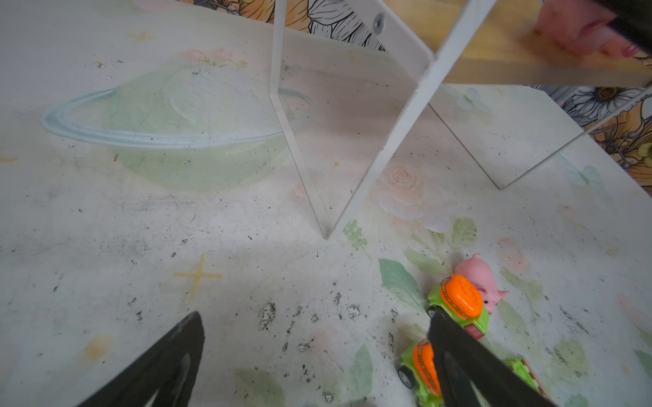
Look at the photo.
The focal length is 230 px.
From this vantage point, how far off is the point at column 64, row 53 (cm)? 25.8 centimetres
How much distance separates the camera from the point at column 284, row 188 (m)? 0.237 metres
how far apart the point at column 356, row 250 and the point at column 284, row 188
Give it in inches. 3.7 inches
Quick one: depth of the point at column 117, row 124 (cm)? 22.7 centimetres
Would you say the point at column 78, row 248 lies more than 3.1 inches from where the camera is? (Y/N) Y
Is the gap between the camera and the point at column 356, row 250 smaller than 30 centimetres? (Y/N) Y
